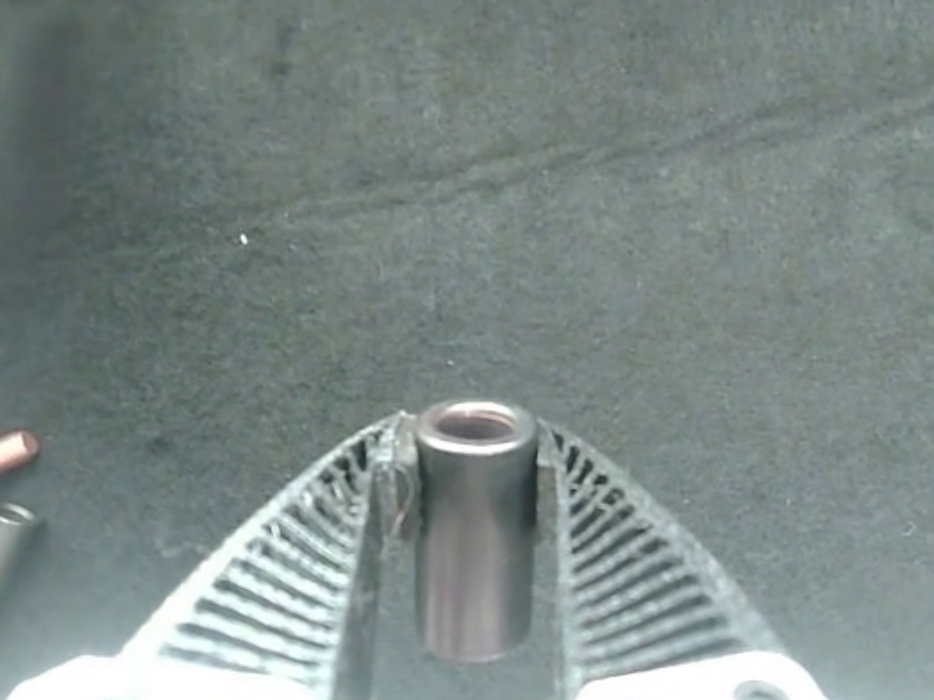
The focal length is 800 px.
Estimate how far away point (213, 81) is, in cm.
26.2
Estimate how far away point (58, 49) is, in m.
0.28
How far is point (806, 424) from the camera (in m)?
0.21
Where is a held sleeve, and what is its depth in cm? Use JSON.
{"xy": [474, 559], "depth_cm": 12.5}
